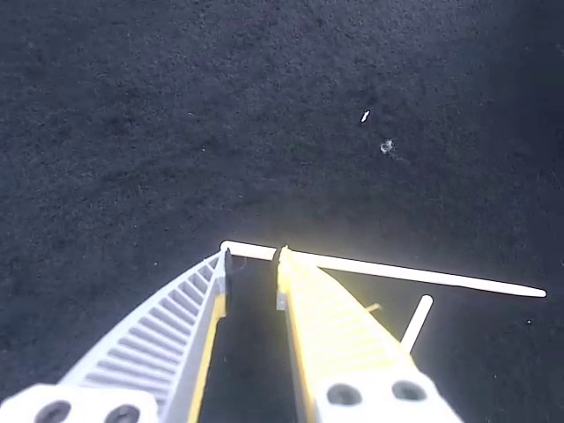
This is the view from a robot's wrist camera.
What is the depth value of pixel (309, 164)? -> 20.3cm
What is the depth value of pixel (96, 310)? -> 15.7cm
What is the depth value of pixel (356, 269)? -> 19.7cm
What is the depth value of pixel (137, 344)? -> 9.3cm
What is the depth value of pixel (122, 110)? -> 18.1cm
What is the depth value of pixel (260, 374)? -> 17.1cm
